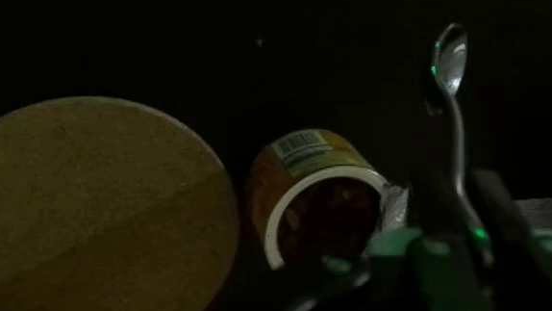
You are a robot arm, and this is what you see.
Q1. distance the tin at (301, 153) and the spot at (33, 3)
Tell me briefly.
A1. Roughly 168 mm.

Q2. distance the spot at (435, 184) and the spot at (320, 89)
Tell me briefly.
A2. Roughly 290 mm.

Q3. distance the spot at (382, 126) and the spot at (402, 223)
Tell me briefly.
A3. Roughly 82 mm.

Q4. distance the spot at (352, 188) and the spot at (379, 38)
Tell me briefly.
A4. Roughly 95 mm.

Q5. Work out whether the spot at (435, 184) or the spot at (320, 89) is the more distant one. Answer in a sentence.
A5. That would be the spot at (320, 89).

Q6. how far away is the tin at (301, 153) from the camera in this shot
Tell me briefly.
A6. Close to 421 mm.

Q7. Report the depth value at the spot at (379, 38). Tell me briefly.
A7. Looks like 436 mm.

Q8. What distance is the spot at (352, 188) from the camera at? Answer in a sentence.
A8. The camera is 432 mm from the spot at (352, 188).

